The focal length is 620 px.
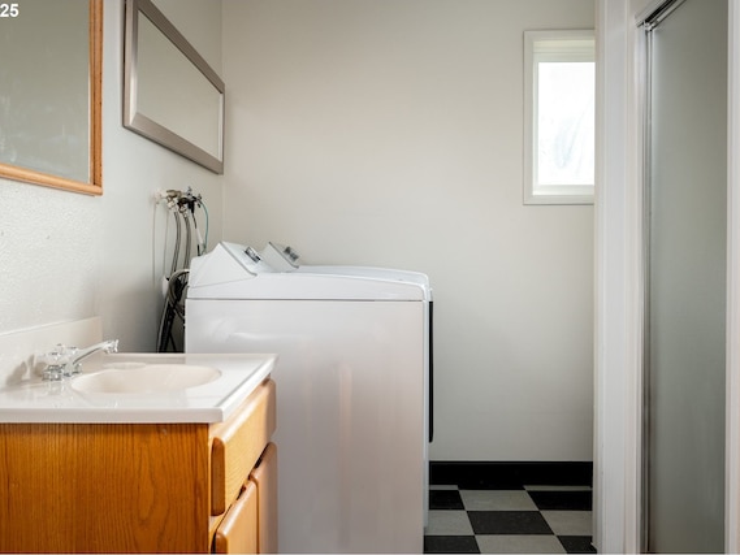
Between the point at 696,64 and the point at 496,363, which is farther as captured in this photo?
the point at 496,363

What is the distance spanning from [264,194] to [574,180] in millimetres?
1575

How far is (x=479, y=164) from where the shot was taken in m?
3.09

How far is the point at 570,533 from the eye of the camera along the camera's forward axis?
255 centimetres

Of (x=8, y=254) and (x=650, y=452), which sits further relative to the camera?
(x=650, y=452)

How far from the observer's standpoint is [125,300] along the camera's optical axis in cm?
202

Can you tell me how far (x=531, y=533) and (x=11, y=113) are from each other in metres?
2.34

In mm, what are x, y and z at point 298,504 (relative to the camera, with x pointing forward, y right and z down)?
(2131, -244, 777)

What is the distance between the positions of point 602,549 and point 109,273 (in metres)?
1.98

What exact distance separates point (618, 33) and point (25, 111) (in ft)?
6.50

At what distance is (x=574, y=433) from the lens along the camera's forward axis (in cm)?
311

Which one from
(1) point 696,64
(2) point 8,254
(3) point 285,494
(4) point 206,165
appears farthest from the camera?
(4) point 206,165

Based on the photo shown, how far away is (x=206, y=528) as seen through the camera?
1108 mm

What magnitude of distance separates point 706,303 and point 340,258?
1764 millimetres

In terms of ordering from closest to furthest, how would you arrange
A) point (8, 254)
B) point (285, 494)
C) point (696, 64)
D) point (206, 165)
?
point (8, 254) < point (696, 64) < point (285, 494) < point (206, 165)

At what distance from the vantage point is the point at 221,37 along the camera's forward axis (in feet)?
10.2

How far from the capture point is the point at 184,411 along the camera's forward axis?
3.60 ft

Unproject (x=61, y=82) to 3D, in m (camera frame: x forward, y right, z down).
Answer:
(1.62, -0.80, -0.50)

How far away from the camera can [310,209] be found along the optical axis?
3.12 meters

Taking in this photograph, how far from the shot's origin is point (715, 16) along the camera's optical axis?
168 centimetres

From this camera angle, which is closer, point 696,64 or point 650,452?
point 696,64

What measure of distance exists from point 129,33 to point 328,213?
1354 mm

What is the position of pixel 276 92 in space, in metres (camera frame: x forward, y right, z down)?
(3.11, -0.47, -0.92)
